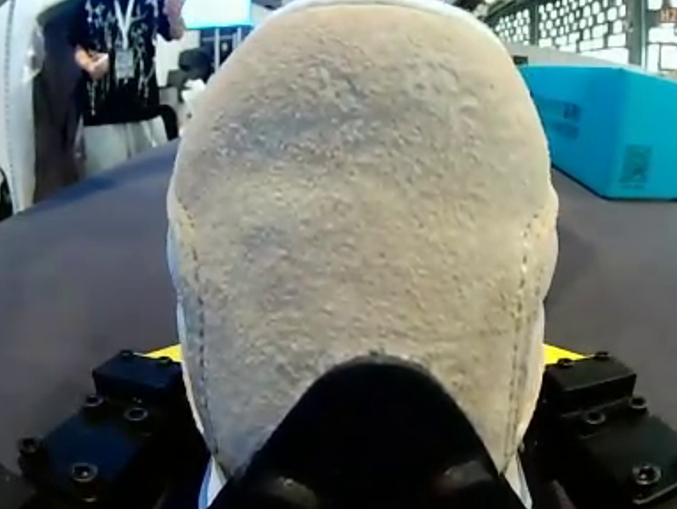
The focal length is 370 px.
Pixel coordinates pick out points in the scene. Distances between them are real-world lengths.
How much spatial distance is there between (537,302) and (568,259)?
0.194 metres

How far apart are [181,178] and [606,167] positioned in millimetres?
405

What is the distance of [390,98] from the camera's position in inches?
2.03

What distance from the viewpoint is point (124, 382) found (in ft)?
0.235

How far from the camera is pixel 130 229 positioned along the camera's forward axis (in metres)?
0.272

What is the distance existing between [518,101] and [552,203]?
0.020 metres

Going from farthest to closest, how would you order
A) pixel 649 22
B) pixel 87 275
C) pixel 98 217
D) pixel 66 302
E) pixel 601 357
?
pixel 649 22
pixel 98 217
pixel 87 275
pixel 66 302
pixel 601 357

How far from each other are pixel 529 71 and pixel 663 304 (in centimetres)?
46.9

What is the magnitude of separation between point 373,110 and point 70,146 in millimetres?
2878

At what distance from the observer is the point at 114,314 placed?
17.3 cm

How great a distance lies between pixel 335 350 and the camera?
0.181ft

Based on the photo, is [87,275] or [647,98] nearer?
[87,275]

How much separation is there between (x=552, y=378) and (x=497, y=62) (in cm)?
7.0

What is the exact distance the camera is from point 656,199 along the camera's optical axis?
31.0 centimetres

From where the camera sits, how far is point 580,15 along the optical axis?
4594 millimetres

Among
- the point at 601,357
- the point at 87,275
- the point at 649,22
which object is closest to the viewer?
the point at 601,357

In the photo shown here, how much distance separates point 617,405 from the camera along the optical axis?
0.061m

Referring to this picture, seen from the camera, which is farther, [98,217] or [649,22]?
[649,22]

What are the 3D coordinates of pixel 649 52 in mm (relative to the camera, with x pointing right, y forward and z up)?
(4885, 3662, 2981)

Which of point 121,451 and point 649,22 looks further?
point 649,22

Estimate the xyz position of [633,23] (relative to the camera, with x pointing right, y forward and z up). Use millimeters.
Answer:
(4770, 3721, 3544)

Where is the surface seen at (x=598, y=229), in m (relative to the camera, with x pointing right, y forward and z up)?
(0.213, 0.254, 0.013)

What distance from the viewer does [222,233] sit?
0.193ft
